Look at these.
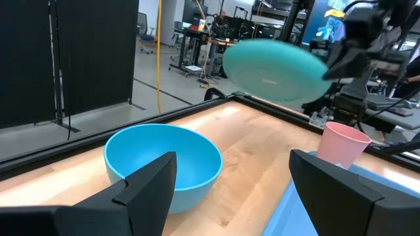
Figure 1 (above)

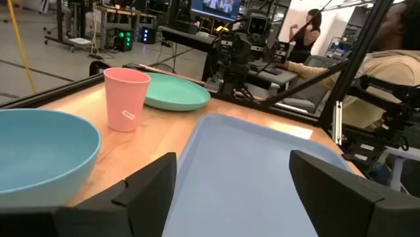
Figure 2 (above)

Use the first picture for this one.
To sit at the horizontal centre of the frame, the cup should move left.
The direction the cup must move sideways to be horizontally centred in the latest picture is right.
